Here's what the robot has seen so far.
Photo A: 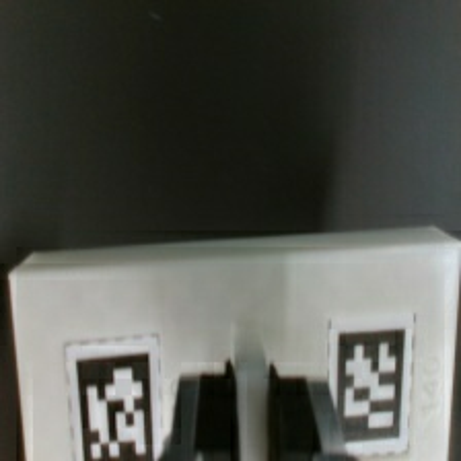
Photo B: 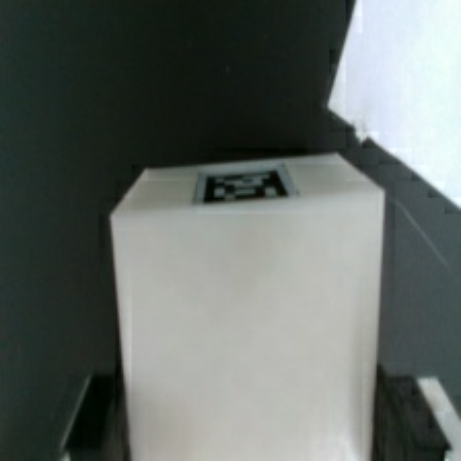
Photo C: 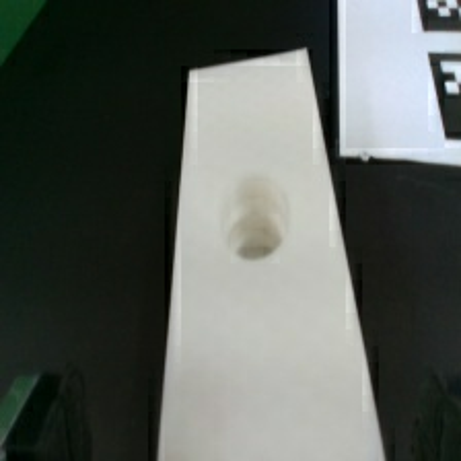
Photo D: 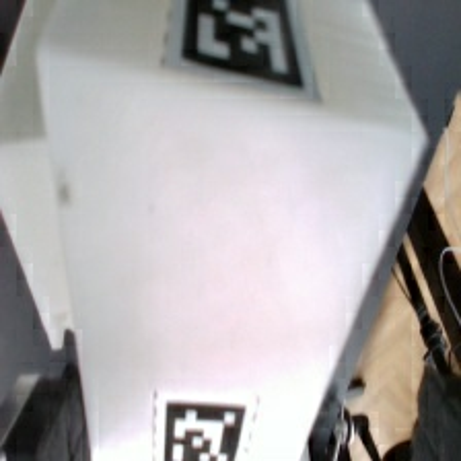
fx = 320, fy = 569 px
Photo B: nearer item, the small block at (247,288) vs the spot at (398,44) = small block at (247,288)
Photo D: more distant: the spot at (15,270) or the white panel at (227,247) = spot at (15,270)
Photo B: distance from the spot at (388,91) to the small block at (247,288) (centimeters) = 7
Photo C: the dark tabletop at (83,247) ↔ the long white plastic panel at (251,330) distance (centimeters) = 10
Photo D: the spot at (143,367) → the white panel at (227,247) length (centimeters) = 3
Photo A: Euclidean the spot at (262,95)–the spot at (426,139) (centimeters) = 7
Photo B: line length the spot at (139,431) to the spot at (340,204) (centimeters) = 5
